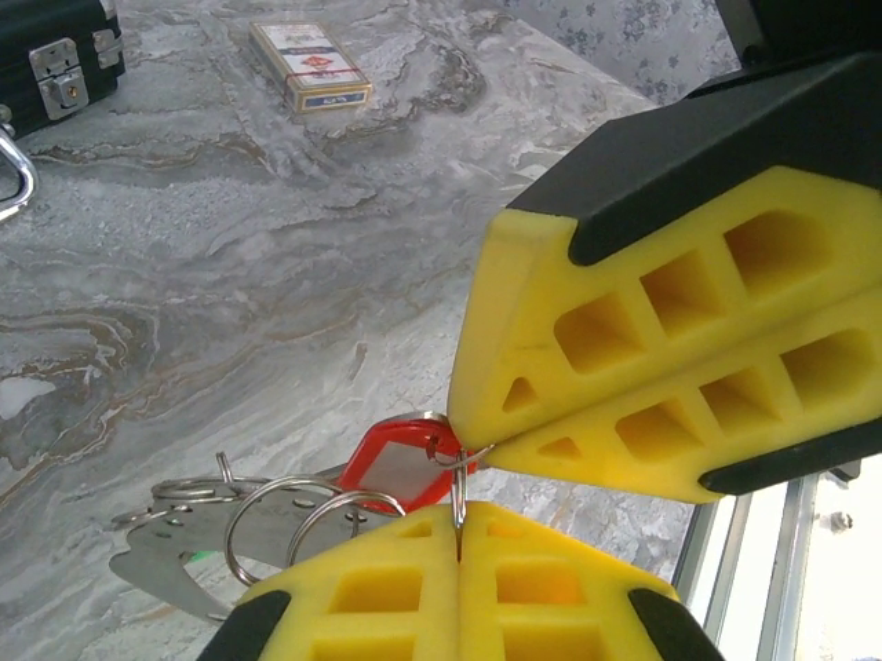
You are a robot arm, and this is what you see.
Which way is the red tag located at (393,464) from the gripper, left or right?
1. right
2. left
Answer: 2
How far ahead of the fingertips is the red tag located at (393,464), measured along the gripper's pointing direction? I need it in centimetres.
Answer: 1.3 cm
